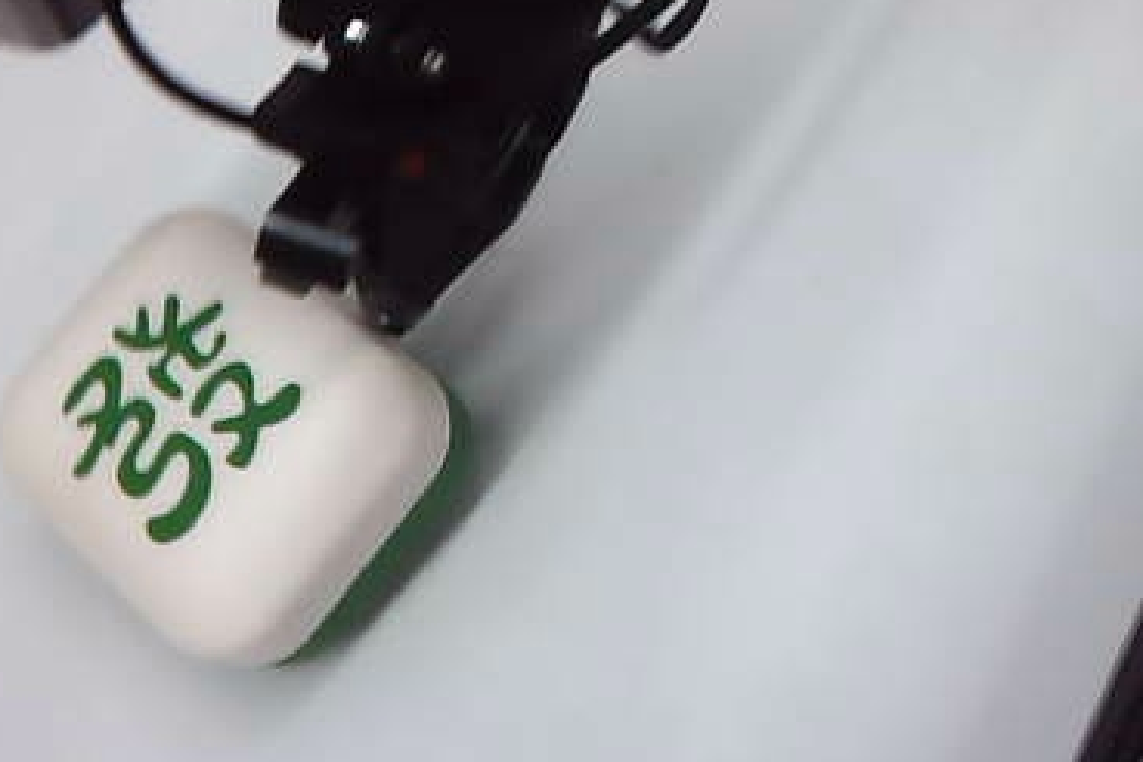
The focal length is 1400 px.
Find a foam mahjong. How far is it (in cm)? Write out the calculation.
Pixel: (212, 432)
Edges: (69, 317), (370, 565)
Size in the image = √((370 − 69)² + (565 − 317)²) = 390 px
Real size ≈ 10.2 cm
Depth = focal length × real size ÷ size in the image = 1400 × 10.2 ÷ 390 = 36.6 cm
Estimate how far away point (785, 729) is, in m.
0.352
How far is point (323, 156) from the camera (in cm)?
27.7
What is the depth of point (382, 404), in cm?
34.0
